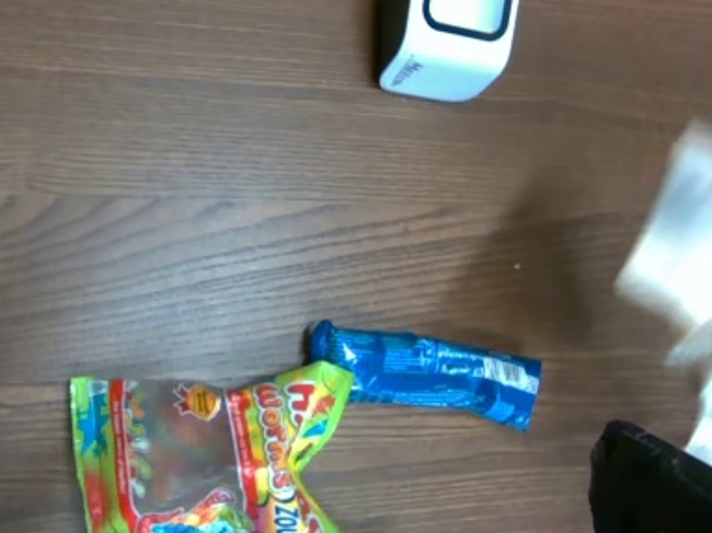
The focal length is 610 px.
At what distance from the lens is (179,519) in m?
0.354

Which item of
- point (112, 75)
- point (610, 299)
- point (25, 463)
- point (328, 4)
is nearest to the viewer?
point (25, 463)

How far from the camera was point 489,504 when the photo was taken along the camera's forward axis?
1.580ft

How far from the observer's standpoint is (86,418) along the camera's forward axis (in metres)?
0.354

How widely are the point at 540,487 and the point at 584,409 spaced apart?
7.6cm

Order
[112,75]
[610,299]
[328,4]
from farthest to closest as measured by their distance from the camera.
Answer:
[610,299] > [328,4] > [112,75]

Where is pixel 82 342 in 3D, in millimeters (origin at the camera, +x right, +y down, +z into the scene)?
(-178, 50, 373)

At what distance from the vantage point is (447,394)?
0.446 m

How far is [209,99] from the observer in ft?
1.420

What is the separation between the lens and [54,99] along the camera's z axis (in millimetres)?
386

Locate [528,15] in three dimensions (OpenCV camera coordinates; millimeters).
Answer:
(156, -230, 571)

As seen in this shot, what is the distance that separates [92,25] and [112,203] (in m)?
0.133

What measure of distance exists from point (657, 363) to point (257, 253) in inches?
14.53

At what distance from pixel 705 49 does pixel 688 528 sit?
0.708 m

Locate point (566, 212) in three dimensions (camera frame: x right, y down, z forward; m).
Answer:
(0.179, -0.047, 0.554)

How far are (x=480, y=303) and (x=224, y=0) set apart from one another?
313 mm

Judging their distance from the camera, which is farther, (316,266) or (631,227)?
(631,227)

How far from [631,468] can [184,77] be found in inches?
16.24

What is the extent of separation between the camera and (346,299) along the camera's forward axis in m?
0.456

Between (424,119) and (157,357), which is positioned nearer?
(157,357)

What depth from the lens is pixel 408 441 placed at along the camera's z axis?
460 millimetres

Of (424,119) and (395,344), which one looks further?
(424,119)

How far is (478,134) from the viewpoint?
0.528m
